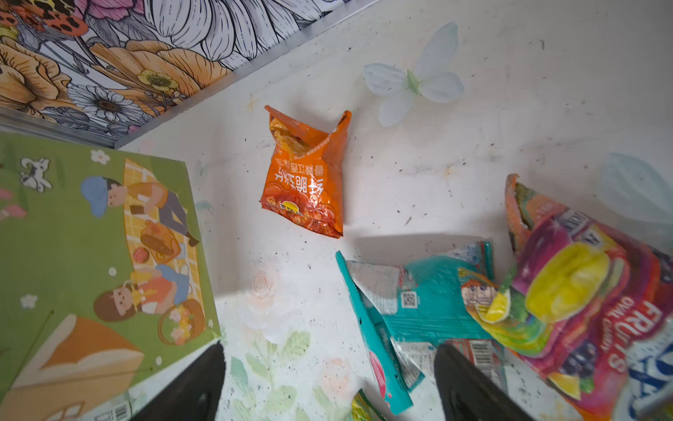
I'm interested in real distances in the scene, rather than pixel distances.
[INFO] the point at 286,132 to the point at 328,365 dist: 265 mm
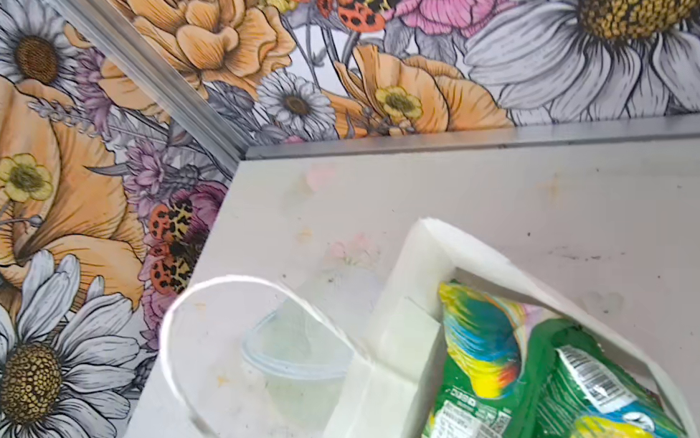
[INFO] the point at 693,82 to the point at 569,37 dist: 123 mm
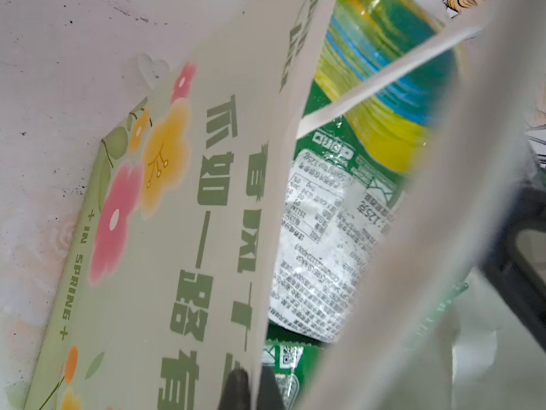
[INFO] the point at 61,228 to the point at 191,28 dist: 229 mm
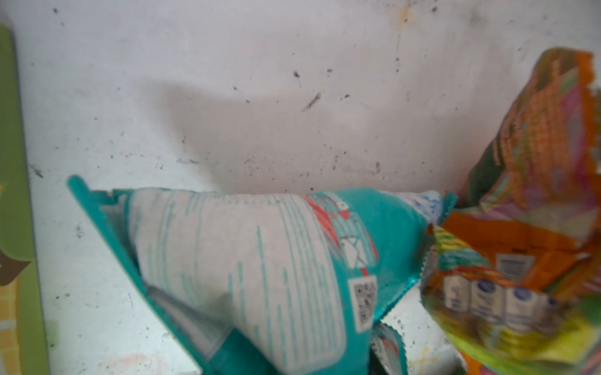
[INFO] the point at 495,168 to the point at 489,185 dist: 8 mm
